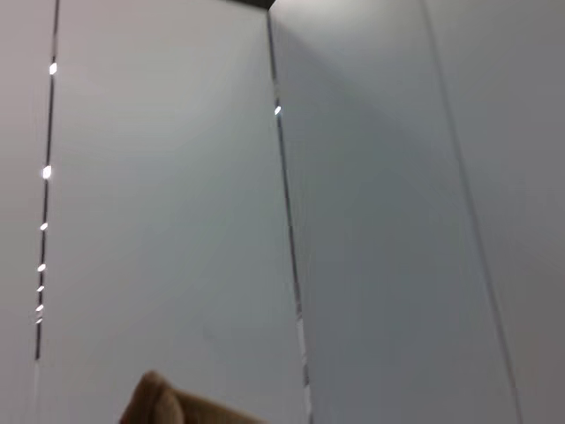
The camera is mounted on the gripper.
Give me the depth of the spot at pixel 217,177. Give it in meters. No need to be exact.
Somewhere near 0.89 m.
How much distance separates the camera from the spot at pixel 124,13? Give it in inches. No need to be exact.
Roughly 36 in from the viewpoint.
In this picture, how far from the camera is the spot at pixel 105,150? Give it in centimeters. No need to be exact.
That's 83 cm.
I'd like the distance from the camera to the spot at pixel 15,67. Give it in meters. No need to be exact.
The depth is 0.82 m.
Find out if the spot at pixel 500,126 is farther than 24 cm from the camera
yes
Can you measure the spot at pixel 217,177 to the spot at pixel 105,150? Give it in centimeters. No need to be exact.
That's roughly 18 cm.
